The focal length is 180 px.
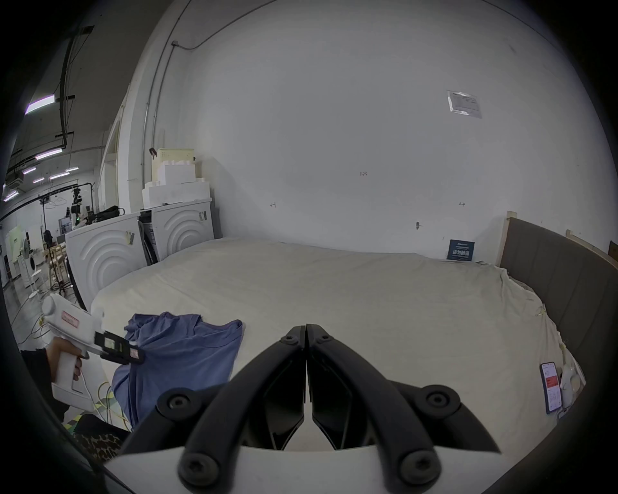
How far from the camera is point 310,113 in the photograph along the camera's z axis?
99.1 centimetres

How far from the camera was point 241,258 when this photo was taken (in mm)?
957

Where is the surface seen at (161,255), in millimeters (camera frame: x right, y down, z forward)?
(-1047, 59, 1016)

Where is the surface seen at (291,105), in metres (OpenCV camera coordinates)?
(-0.122, -0.990, 1.016)

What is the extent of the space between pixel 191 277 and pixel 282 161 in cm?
93.1

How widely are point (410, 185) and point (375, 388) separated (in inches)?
42.91

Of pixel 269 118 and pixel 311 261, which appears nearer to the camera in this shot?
pixel 311 261

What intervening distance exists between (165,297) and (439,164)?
1477 millimetres

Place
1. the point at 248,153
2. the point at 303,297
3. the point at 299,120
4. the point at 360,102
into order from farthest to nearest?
the point at 248,153 > the point at 299,120 > the point at 360,102 > the point at 303,297

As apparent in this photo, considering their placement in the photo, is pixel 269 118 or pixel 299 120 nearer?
pixel 299 120

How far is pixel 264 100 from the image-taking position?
1.077 metres

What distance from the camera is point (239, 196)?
1411mm

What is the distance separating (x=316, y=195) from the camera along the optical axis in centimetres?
114.8

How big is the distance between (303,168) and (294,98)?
53.5cm

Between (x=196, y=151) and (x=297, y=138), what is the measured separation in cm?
122.4

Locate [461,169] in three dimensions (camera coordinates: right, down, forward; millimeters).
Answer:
(862, -443, 734)

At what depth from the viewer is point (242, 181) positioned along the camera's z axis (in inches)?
53.55

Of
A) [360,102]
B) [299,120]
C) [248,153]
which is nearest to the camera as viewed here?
[360,102]

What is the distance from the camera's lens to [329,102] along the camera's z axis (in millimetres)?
919

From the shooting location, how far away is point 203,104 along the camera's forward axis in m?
1.310

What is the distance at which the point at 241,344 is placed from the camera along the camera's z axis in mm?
396

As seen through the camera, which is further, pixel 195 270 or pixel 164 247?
pixel 164 247

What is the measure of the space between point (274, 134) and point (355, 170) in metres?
0.642
